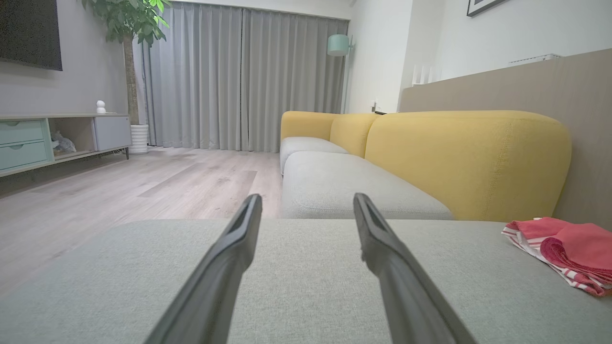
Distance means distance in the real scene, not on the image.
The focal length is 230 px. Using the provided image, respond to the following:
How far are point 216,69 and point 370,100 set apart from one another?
230.2 centimetres

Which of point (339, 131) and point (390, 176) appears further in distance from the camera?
point (339, 131)

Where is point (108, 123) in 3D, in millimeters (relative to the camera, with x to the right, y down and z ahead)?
(-1896, -562, 2181)

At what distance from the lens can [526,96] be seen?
2.904ft

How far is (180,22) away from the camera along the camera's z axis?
3.165 m

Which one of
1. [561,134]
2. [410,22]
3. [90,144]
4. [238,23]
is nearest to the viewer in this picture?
[561,134]

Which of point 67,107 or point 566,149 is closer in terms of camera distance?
point 566,149

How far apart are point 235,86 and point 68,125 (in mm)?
2035

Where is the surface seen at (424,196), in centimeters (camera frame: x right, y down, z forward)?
(42.3, 5.2, 82.9)

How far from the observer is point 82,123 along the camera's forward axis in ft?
6.585

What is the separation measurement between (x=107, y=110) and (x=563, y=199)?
374.9 centimetres

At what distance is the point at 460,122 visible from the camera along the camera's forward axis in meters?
0.868

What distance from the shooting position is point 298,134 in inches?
114.48

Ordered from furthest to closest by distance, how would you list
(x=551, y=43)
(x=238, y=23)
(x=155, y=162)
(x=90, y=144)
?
1. (x=238, y=23)
2. (x=155, y=162)
3. (x=90, y=144)
4. (x=551, y=43)

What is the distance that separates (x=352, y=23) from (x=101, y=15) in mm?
2997

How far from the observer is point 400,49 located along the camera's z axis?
1875mm

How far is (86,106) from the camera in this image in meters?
2.302

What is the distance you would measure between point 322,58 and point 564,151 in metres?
3.357

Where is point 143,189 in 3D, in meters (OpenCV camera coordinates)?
(-1.176, 0.058, 1.671)

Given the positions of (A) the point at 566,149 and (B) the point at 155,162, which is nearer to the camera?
(A) the point at 566,149

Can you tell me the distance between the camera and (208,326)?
0.055m

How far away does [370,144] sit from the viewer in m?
1.674

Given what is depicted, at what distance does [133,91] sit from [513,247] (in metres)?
3.588
